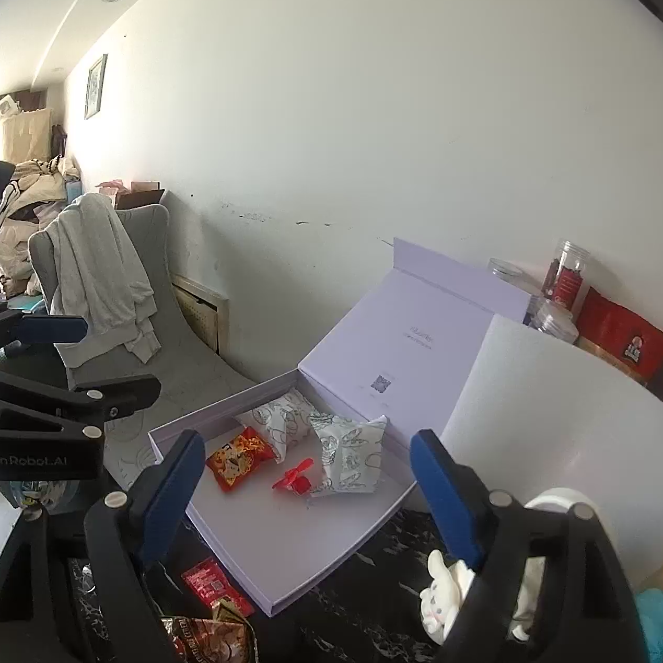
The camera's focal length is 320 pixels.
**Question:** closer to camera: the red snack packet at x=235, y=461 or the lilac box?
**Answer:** The red snack packet, by the look of it.

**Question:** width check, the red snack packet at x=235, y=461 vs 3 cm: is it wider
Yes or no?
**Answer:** Yes.

